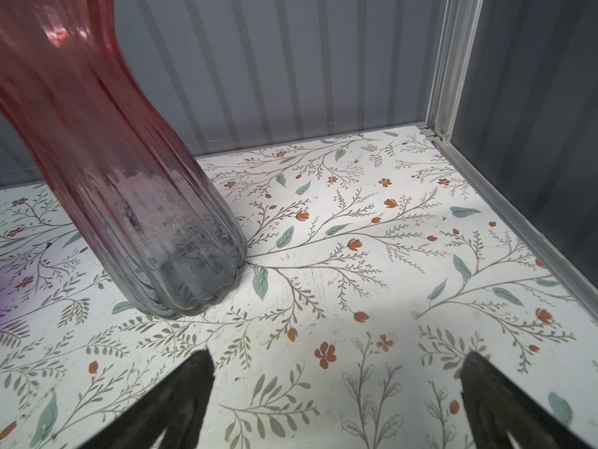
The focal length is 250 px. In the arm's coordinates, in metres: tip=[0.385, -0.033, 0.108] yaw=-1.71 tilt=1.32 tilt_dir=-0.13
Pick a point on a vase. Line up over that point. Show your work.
Vase: pixel (149, 213)
Going straight down, the gripper lands at: (341, 433)
Gap right in the picture: about -0.124 m
Gap up in the picture: about 0.097 m
Picture right, in the arm's axes = (cos(yaw), sin(yaw)) = (cos(-1.71), sin(-1.71)) = (-0.139, -0.990)
Picture up, in the arm's axes = (-sin(yaw), cos(yaw)) = (0.990, -0.139)
Move = gap right * picture right + gap up * picture up = -0.124 * (-0.139, -0.990) + 0.097 * (0.990, -0.139) = (0.113, 0.109) m
Target = tip + move = (0.385, -0.033) + (0.113, 0.109) = (0.498, 0.076) m
Length of the move = sqrt(0.113^2 + 0.109^2) = 0.157 m
Lined up to begin with (within 0.02 m)? 0.157 >= 0.02, so no
